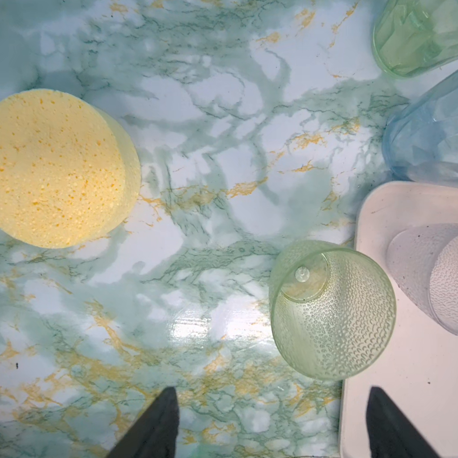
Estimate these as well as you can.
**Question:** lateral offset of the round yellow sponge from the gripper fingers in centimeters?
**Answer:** Left 15.2 cm

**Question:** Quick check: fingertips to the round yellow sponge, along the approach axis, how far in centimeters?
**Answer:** Approximately 14.6 cm

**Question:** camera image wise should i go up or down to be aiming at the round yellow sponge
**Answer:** Up

